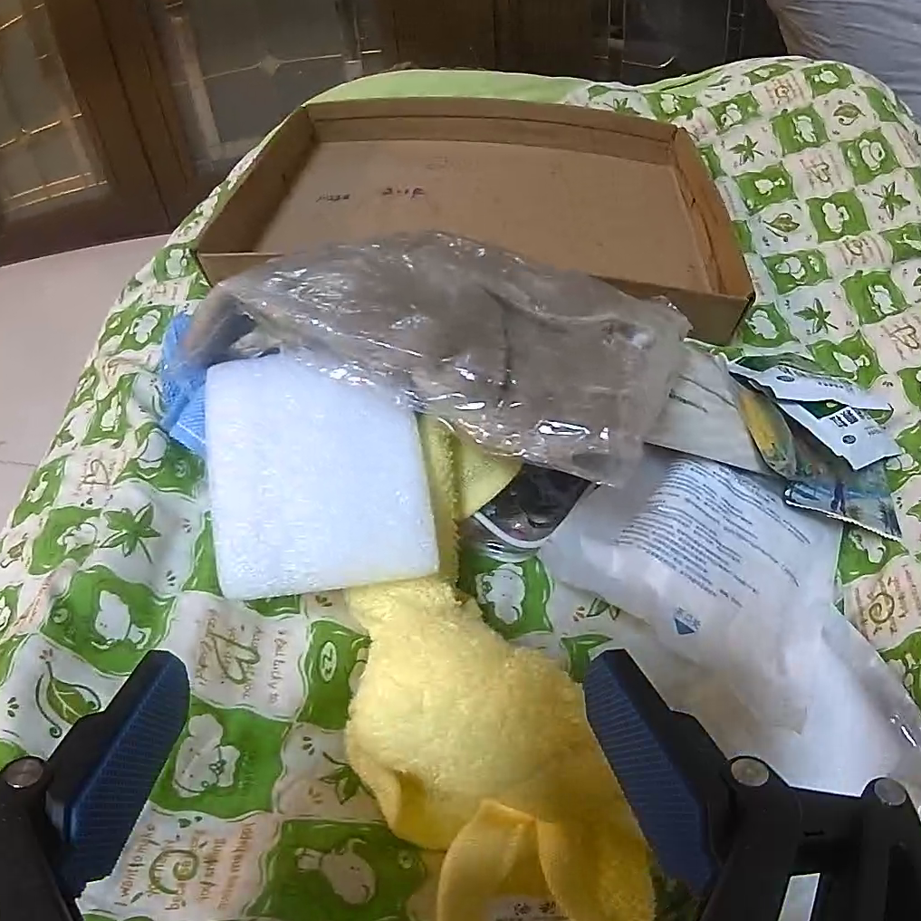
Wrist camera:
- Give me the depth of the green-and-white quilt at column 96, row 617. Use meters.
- About 0.173 m.
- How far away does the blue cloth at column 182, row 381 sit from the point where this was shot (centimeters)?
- About 20.2 cm.
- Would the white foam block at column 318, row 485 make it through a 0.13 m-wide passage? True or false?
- True.
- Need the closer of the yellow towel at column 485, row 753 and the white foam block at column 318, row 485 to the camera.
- The yellow towel.
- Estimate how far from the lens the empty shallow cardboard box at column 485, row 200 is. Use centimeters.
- About 31.6 cm.
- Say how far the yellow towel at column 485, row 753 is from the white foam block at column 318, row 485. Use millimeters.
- About 92 mm.
